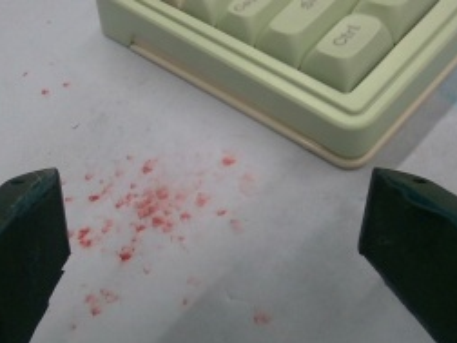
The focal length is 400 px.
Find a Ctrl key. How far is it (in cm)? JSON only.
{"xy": [350, 49], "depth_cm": 11.3}
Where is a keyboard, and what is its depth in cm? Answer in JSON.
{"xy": [329, 68], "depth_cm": 11.6}
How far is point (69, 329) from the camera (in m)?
0.13
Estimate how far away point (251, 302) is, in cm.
11.9
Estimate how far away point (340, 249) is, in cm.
11.8
